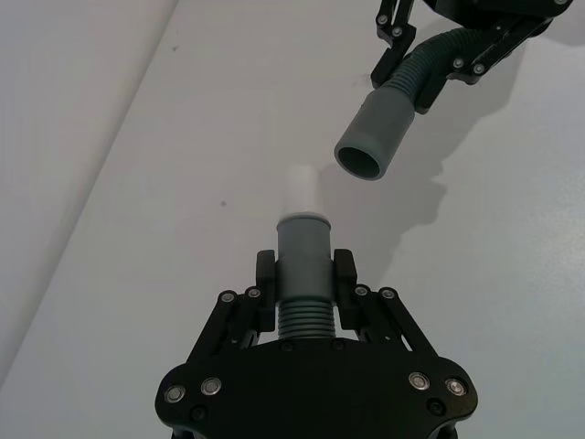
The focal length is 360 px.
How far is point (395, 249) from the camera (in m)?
0.263
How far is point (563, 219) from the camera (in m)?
0.247
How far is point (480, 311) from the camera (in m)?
0.228
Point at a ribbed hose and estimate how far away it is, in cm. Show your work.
Location: (303, 319)
Endpoints: (278, 319), (332, 318)
Span in pixels = √((332 − 278)² + (319 − 318)²) = 54 px
Physical span ≈ 2.3 cm
Distance = focal length × physical span ÷ span in pixels = 360 × 2.3 ÷ 54 = 15.3 cm
